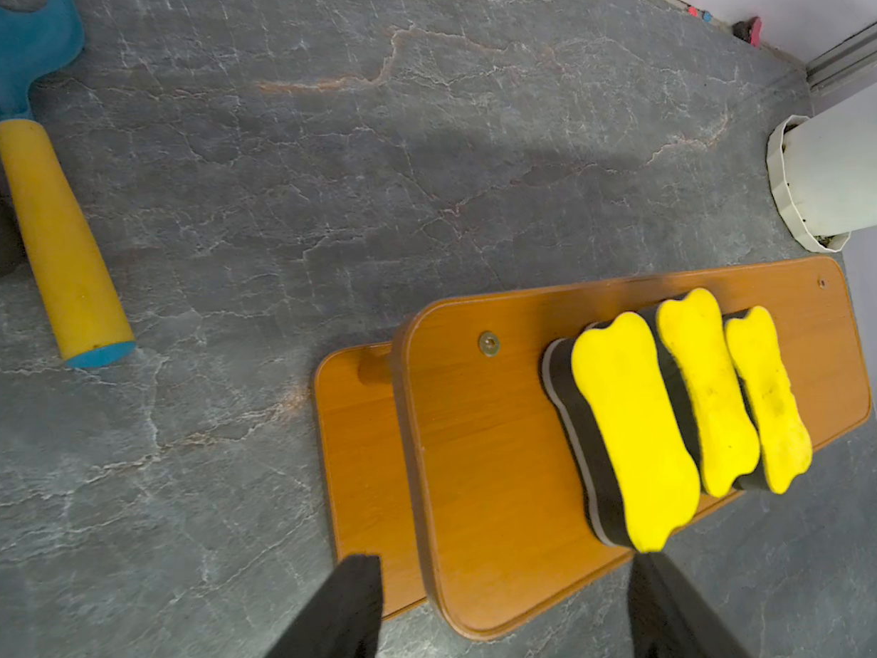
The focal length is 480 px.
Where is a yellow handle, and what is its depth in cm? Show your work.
Position in the image: (86, 314)
Endpoints: (16, 119), (104, 364)
Size in the image = sqrt((104 - 16)^2 + (364 - 119)^2) = 260 px
Physical size: about 10.3 cm
Distance from the camera = focal length * physical size / size in the image = 480 * 10.3 / 260 = 19.0 cm
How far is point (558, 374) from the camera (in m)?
0.16
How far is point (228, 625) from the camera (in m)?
0.22
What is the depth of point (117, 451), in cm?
21.4
